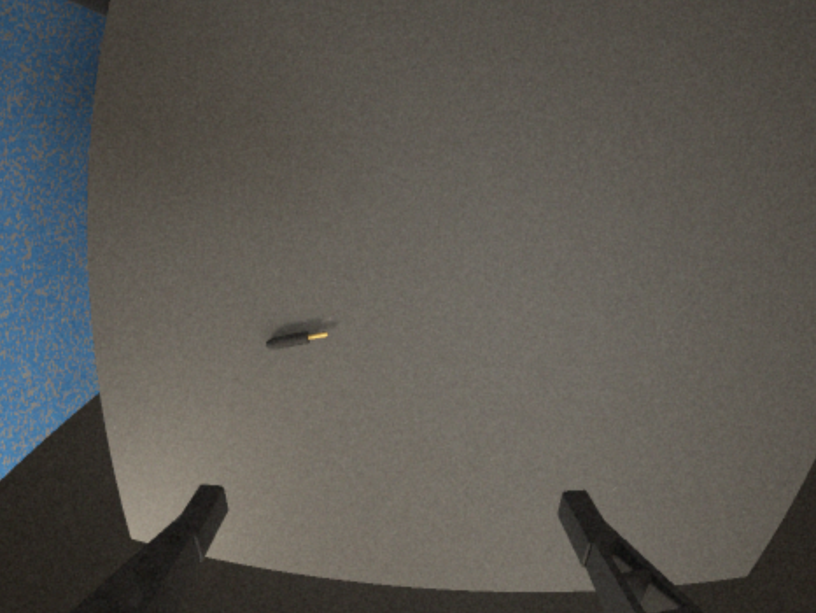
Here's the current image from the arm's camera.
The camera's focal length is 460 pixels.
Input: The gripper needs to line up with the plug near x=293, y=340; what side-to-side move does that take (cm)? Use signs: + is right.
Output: -8.8
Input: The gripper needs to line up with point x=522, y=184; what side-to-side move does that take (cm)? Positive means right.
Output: 10.2
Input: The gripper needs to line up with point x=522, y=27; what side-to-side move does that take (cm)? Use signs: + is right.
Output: 10.2
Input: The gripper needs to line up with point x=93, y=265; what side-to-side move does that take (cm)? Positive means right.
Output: -28.9
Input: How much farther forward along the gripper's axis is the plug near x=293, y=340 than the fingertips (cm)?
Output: 27.4
